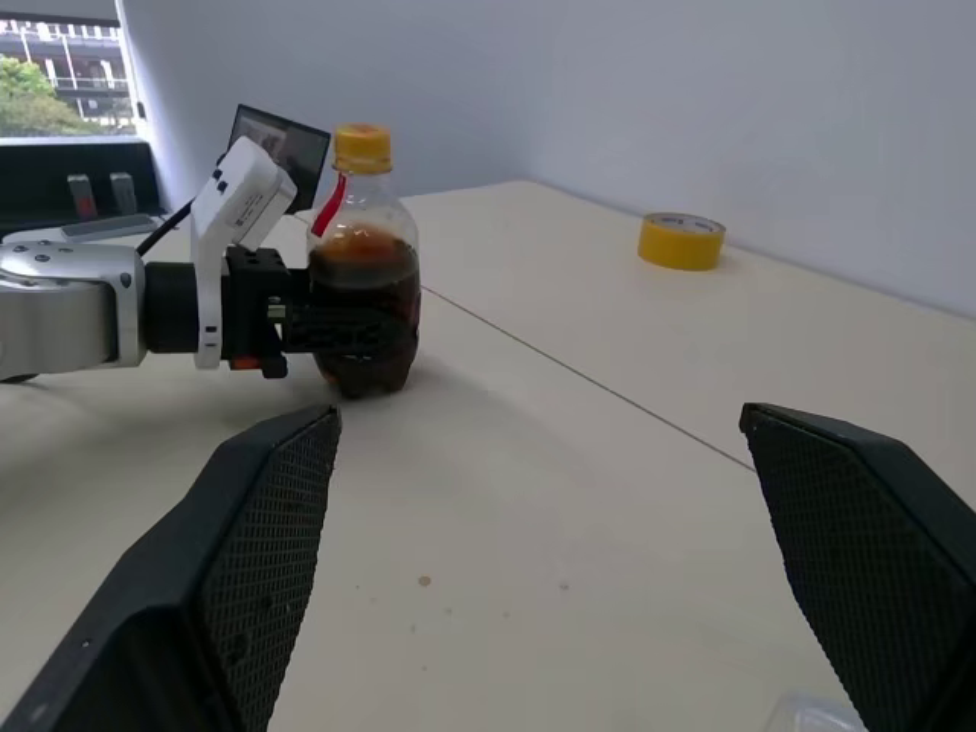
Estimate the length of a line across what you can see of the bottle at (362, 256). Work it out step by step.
Actual size ≈ 15.1 cm
Endpoints: (356, 125), (370, 391)
Size in pixels = √((370 - 356)² + (391 - 125)²) = 266 px
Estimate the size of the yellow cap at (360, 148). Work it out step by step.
Actual size ≈ 2.9 cm
Endpoints: (336, 148), (389, 148)
Size in pixels = 389 - 336 = 53 px
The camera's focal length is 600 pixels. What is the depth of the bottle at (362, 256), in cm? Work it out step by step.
Depth = focal length × actual size / size in pixels = 600 × 15.1 / 266 = 34.1 cm
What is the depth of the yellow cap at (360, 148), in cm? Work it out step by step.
Depth = focal length × actual size / size in pixels = 600 × 2.9 / 53 = 32.8 cm
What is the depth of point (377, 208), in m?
0.333
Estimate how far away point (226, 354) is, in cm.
31.3
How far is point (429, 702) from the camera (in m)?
0.207
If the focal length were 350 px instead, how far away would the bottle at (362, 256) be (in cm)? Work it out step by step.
Depth = focal length × actual size / size in pixels = 350 × 15.1 / 266 = 19.9 cm
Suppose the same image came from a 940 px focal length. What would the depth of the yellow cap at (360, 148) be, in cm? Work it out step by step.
Depth = focal length × actual size / size in pixels = 940 × 2.9 / 53 = 51.4 cm
